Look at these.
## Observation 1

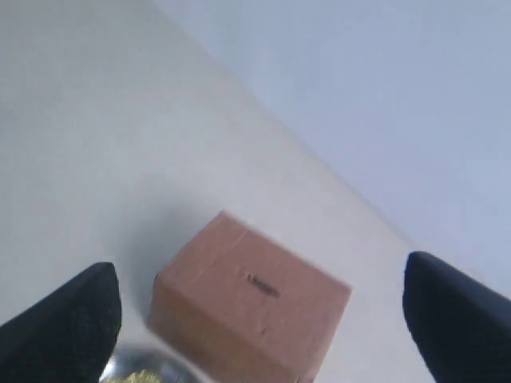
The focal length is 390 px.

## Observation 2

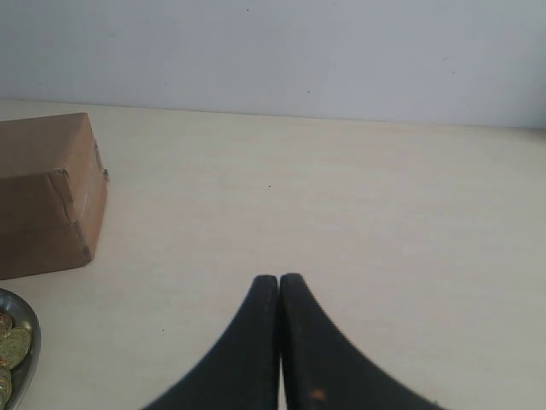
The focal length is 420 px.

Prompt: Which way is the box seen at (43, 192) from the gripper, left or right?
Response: It's left for the box seen at (43, 192).

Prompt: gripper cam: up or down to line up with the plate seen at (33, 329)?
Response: Down, as the camera sees it.

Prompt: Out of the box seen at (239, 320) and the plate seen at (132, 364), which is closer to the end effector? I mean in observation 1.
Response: The box sits closer.

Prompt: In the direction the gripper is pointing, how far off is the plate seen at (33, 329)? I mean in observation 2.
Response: About 16.9 centimeters along the axis.

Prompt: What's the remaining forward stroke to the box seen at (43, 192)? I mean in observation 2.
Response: Estimated 23.2 centimeters.

